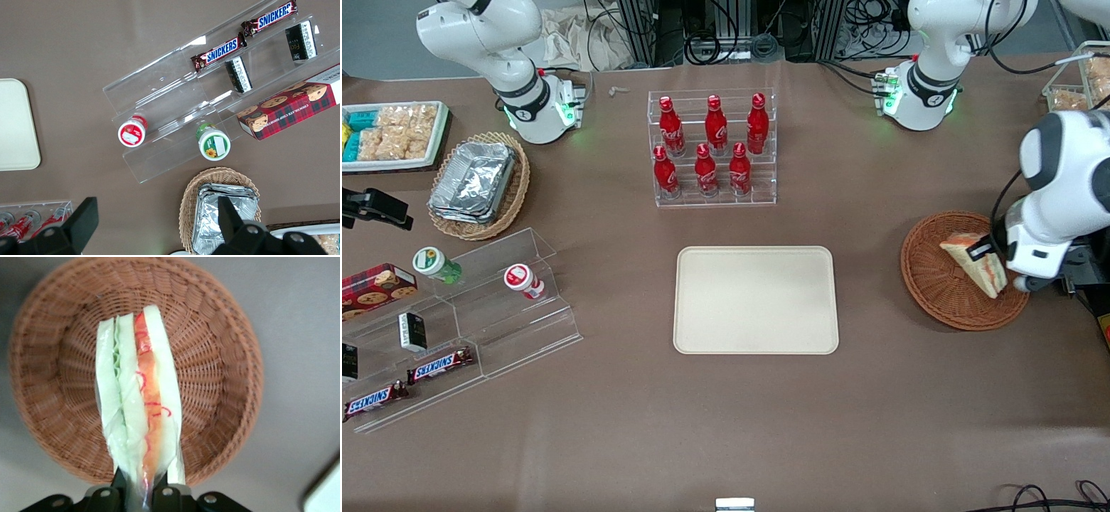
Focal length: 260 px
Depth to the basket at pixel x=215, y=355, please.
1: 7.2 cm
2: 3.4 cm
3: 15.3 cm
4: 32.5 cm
4

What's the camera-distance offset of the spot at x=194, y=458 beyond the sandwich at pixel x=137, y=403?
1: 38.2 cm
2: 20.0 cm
2

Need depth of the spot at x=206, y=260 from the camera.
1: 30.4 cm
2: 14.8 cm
1

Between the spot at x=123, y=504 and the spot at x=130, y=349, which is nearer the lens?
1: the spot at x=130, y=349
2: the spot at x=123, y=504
2

